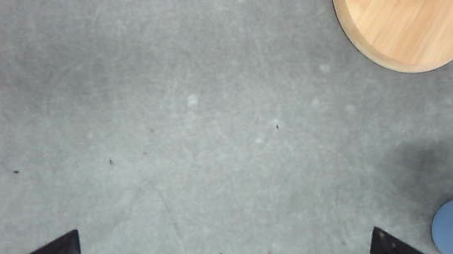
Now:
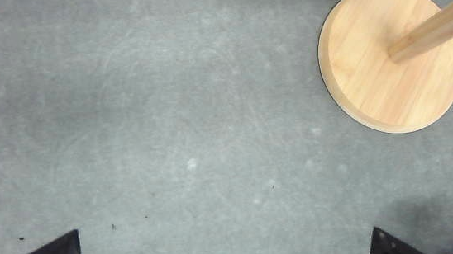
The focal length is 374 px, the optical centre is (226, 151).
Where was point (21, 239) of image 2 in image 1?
[16, 172]
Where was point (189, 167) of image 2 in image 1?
[189, 103]
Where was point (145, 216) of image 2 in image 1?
[144, 152]
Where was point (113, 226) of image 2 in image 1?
[111, 161]
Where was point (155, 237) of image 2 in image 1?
[154, 174]
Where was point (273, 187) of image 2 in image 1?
[276, 127]
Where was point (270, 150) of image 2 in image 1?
[275, 87]
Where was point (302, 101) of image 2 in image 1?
[312, 35]
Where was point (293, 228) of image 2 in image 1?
[296, 168]
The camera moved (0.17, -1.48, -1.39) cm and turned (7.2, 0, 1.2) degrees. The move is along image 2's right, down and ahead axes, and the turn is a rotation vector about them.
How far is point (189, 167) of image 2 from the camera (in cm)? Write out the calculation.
Match in image 1: (189, 103)
Lens distortion: small
Corrected for the turn = (189, 103) rotated by (-7.2, 0, -1.2) degrees = (189, 151)
Shift in y = 151 - 167 = -16 px
Pixels from centre = 151 - 151 = 0 px
Depth = (focal length * move down - pixels from centre * move ahead) / shift = (374 * (-1.48) - 0 * (-1.39)) / (-16) = (-553.52 - 0) / (-16) = -553.52 / (-16) = 34.6 cm
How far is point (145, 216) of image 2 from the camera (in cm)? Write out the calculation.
Match in image 1: (144, 152)
Lens distortion: small
Corrected for the turn = (144, 152) rotated by (-7.2, 0, -1.2) degrees = (144, 201)
Shift in y = 201 - 216 = -15 px
Pixels from centre = 201 - 151 = 50 px
Depth = (focal length * move down - pixels from centre * move ahead) / shift = (374 * (-1.48) - 50 * (-1.39)) / (-15) = (-553.52 - (-69.5)) / (-15) = -484.02 / (-15) = 32.3 cm
